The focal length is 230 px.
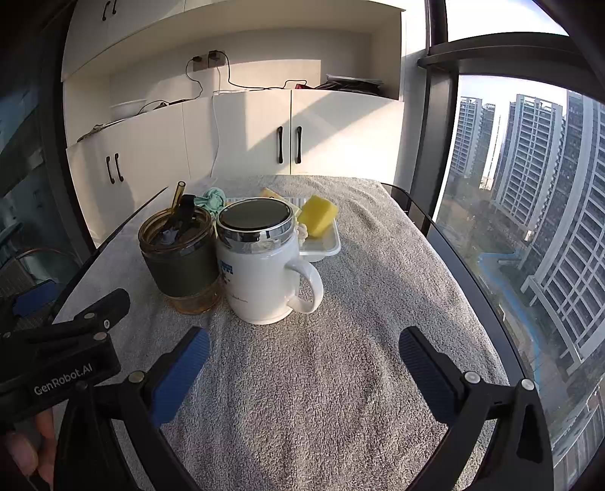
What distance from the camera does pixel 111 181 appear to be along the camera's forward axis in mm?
729

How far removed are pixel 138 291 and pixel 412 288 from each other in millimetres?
409

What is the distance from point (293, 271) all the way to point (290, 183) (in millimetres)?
469

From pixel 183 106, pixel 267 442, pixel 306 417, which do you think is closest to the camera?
pixel 267 442

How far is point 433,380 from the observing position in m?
0.067

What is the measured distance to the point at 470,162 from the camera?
0.674m

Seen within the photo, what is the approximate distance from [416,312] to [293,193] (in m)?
0.420

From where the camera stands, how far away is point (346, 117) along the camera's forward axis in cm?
65.5

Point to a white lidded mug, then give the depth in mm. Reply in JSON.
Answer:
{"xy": [261, 272], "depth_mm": 211}

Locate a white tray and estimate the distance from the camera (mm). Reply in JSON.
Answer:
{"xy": [321, 244], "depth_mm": 385}

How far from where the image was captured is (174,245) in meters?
0.201

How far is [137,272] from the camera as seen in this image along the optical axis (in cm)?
31.9

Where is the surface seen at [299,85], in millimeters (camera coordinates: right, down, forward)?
(-17, -719, 746)

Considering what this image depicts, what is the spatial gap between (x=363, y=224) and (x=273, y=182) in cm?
31.3

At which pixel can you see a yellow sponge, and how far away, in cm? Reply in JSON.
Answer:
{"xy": [320, 213], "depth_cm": 37.5}

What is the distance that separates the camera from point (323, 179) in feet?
2.218

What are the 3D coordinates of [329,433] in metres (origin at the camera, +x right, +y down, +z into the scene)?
(0.023, 0.151, 0.163)

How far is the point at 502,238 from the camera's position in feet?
2.164

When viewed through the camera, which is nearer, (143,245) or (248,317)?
(143,245)

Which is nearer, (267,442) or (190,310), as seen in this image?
(267,442)
